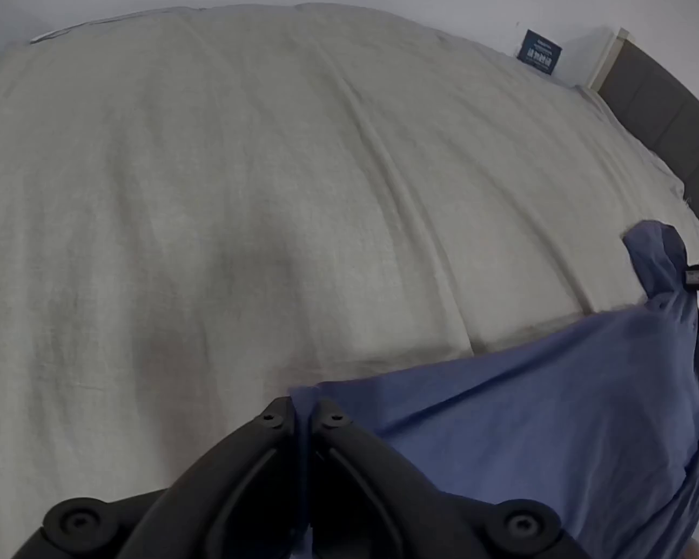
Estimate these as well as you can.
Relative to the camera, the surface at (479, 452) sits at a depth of 5.5 in.
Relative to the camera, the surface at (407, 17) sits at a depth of 25.0 in.
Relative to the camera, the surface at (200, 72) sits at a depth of 10.3 in.
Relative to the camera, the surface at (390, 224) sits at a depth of 7.9 in.
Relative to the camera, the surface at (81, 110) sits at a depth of 7.8 in.
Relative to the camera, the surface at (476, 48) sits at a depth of 23.7 in.
